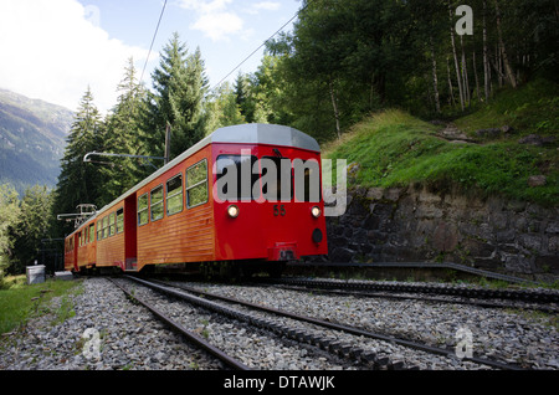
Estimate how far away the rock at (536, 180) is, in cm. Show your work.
Edges: (528, 181), (546, 179)
Actual size ≈ 34.9 cm
Size in the image = √((546 - 528)² + (181 - 179)²) = 18 px
Focal length ≈ 370 px
Depth = focal length × actual size / size in the image = 370 × 34.9 / 18 = 717.4 cm
